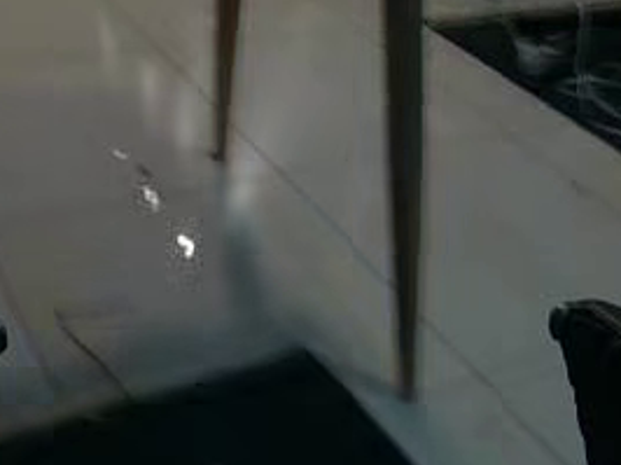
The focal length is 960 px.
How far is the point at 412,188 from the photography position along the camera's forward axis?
109.7cm

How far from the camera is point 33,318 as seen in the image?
1294 millimetres

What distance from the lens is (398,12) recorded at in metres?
0.983

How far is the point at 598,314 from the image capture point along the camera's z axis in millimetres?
108

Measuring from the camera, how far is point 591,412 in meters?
0.105

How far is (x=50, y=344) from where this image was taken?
1.258 m

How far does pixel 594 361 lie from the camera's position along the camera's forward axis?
0.345 feet

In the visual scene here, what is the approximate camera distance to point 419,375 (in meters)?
1.338
